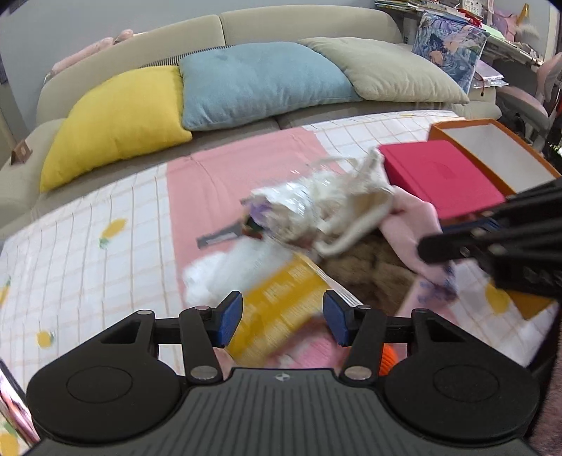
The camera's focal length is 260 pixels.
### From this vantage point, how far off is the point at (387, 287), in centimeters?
20.9 cm

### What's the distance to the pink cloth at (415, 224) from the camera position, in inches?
7.6 in

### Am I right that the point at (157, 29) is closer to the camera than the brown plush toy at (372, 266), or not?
no

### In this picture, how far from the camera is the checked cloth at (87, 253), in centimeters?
34.7 cm

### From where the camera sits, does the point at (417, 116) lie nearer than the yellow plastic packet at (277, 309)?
no

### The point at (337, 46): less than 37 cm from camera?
no

